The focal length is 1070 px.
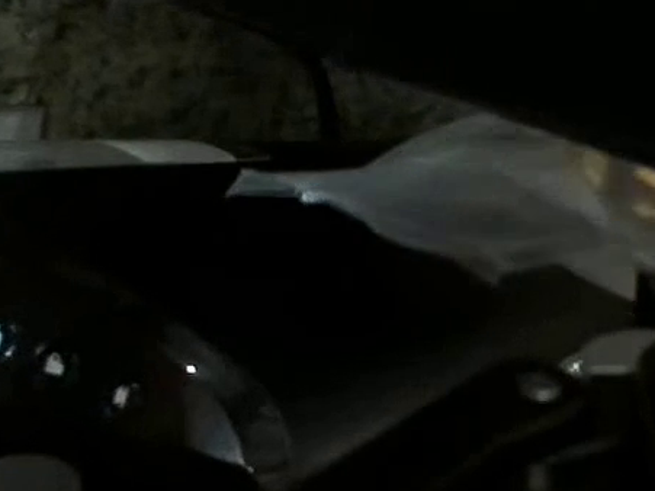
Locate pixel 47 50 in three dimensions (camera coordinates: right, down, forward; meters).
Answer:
(-0.129, -0.093, 0.531)

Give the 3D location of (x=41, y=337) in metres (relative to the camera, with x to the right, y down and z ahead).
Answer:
(-0.069, 0.023, 0.285)

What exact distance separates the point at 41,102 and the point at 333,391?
0.30m

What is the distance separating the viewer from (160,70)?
0.58 metres

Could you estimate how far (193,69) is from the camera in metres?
0.59

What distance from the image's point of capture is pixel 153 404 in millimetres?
275

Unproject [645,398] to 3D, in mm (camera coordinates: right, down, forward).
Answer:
(34, 17, 111)

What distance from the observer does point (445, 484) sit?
0.10 meters

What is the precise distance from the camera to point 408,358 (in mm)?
320

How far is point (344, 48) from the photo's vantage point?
0.20 meters

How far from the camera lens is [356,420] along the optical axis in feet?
0.96

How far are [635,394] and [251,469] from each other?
173 millimetres

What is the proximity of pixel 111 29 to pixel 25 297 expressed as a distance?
0.29m

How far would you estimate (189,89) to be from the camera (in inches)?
23.40

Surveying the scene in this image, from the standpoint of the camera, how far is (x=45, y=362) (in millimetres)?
282
